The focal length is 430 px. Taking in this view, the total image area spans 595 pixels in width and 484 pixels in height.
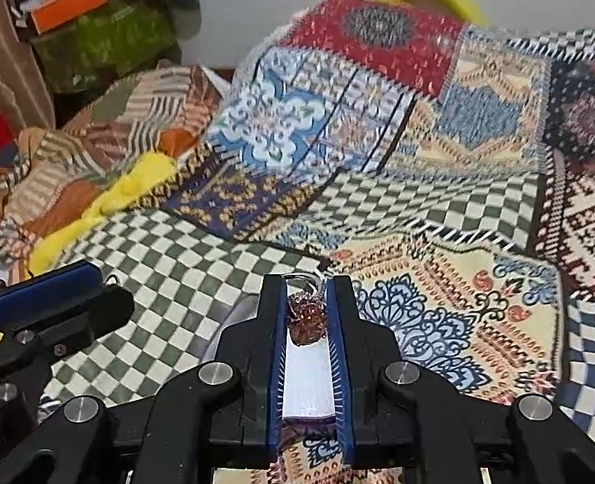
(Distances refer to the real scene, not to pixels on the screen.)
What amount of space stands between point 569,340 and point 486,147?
11.34 inches

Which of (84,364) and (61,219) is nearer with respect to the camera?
(84,364)

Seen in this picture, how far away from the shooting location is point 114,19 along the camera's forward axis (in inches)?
51.55

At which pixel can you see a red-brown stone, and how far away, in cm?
(306, 323), 13.6 cm

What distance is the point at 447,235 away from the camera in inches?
12.56

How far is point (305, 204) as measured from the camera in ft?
1.326

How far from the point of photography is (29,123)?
153.7 centimetres

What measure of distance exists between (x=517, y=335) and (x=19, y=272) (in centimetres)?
72.8

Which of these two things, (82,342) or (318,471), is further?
(318,471)

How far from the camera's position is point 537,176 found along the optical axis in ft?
1.150

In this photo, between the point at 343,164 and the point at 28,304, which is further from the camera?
the point at 343,164

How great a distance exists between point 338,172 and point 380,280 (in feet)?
0.627

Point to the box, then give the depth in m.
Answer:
[310,389], 0.232 m

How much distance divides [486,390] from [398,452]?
169mm

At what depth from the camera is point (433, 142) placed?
482mm

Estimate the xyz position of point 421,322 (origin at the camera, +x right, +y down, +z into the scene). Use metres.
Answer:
(0.078, 0.052, 0.266)

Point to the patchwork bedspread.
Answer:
(488, 169)

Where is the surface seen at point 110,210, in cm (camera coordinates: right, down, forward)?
(-23.9, -3.5, 51.7)

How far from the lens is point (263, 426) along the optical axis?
74mm

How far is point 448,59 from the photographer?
549mm
